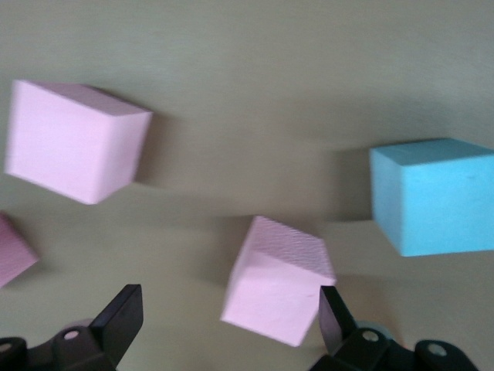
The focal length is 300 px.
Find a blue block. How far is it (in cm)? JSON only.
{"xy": [432, 196], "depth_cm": 17.7}
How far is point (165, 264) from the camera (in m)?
0.276
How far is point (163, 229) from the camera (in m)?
0.265
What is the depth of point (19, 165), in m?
0.191
